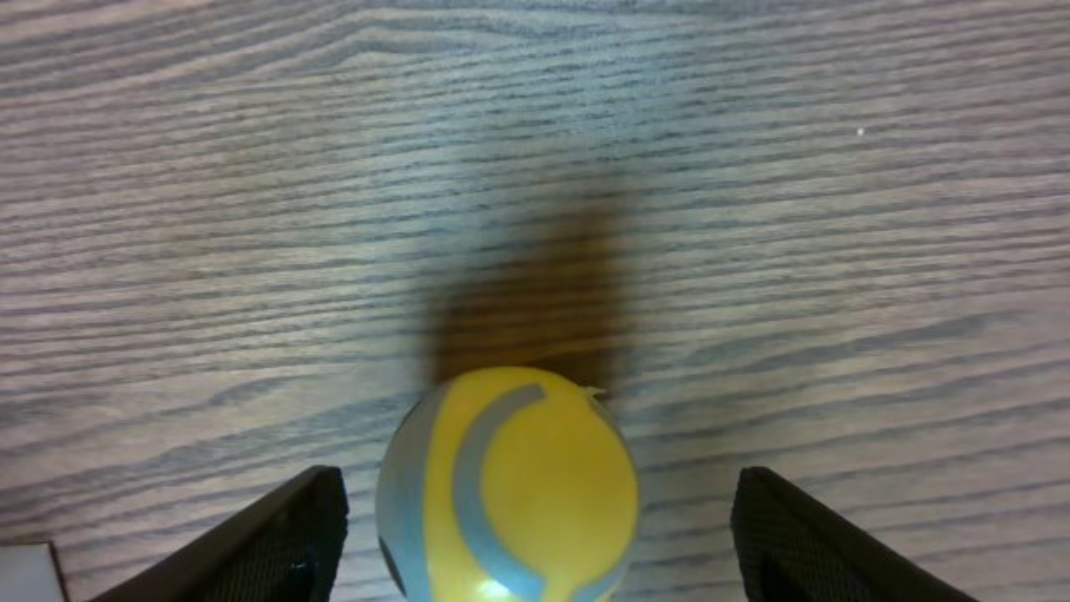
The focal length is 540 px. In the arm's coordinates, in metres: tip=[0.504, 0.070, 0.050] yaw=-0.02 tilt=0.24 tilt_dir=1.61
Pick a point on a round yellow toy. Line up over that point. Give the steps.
Round yellow toy: at (507, 494)
Going straight down, the gripper lands at: (529, 492)
Offset right in the picture ≈ -0.004 m
Offset up in the picture ≈ 0.000 m
Picture right, in the arm's axes = (cos(yaw), sin(yaw)) = (cos(-0.02), sin(-0.02)) = (1.000, -0.020)
Picture up, in the arm's axes = (-sin(yaw), cos(yaw)) = (0.020, 1.000)
Move = offset right × picture right + offset up × picture up = -0.004 × (1.000, -0.020) + 0.000 × (0.020, 1.000) = (-0.004, 0.000) m
Target = tip + move = (0.504, 0.070) + (-0.004, 0.000) = (0.500, 0.070) m
Length of the move = √((-0.004)² + 0.000²) = 0.004 m
Lined up before the move (within 0.02 m)? 0.004 < 0.02, so yes
